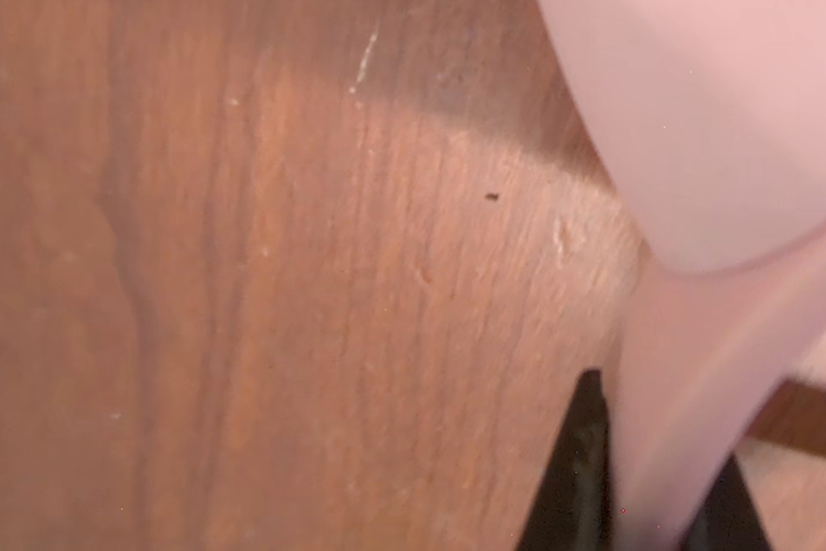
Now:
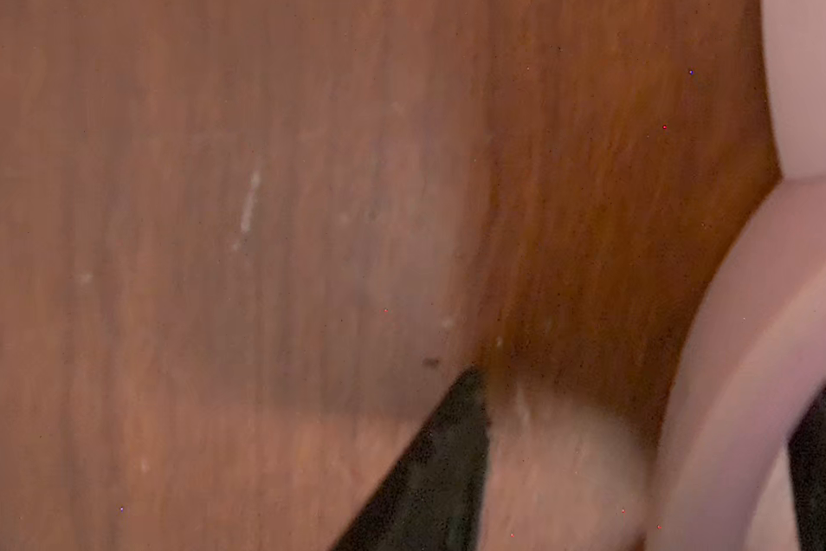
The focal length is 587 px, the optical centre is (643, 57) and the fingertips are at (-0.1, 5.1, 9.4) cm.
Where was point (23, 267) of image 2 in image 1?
[187, 88]
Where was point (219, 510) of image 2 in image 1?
[318, 293]
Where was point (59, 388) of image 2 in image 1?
[205, 185]
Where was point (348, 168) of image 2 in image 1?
[446, 39]
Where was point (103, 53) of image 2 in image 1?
out of view
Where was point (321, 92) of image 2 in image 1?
out of view
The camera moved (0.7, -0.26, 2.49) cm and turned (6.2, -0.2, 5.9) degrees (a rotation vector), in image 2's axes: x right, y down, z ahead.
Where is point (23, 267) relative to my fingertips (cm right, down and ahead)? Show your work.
Same point in image 1: (187, 88)
Lens distortion: small
Without the rotation = (187, 88) rotated by (-6.2, 0.2, -5.9) degrees = (192, 200)
Shift in x = 192 - 23 = 169 px
Pixels from centre = 192 - 643 = -451 px
Depth = (focal length × move right - pixels from centre × move ahead) / shift = (587 × 0.7 - (-451) × 2.49) / 169 = (410.9 - (-1122.99)) / 169 = 1533.89 / 169 = 9.1 cm
Right of the camera ≈ -9.7 cm
Down from the camera ≈ 3.0 cm
From the fingertips = (right, down, depth) - fingertips = (-9.7, 3.0, 9.1) - (-0.1, 5.1, 9.4) = (-9.6, -2.1, -0.3) cm
Between the fingers? no
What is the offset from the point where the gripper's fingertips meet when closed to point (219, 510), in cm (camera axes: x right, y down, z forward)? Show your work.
Same point in image 1: (318, 293)
Lens distortion: small
Without the rotation = (318, 293) rotated by (-6.2, 0.2, -5.9) degrees = (334, 404)
Shift in x = 334 - 219 = 115 px
Pixels from centre = 334 - 643 = -309 px
Depth = (focal length × move right - pixels from centre × move ahead) / shift = (587 × 0.7 - (-309) × 2.49) / 115 = (410.9 - (-769.41)) / 115 = 1180.31 / 115 = 10.3 cm
Right of the camera ≈ -7.5 cm
Down from the camera ≈ 7.5 cm
From the fingertips = (right, down, depth) - fingertips = (-7.5, 7.5, 10.3) - (-0.1, 5.1, 9.4) = (-7.4, 2.4, 0.9) cm
Between the fingers? no
